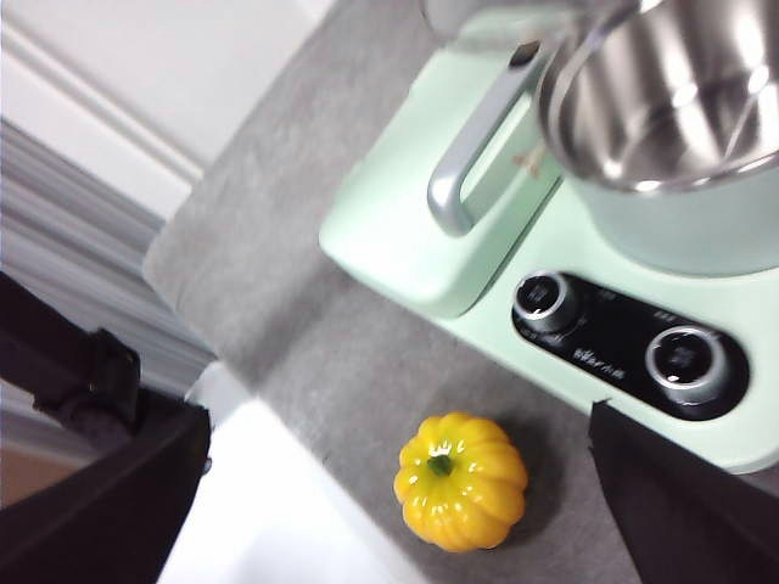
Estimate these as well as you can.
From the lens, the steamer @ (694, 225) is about 25.0 cm away.
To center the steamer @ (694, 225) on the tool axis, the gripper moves 13.3 cm right and 0.9 cm up.
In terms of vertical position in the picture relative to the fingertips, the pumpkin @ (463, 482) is further down.
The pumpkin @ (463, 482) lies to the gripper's right.
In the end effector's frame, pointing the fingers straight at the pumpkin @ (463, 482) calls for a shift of 3.6 cm right and 14.6 cm down.
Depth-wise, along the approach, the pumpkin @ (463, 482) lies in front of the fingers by 15.2 cm.
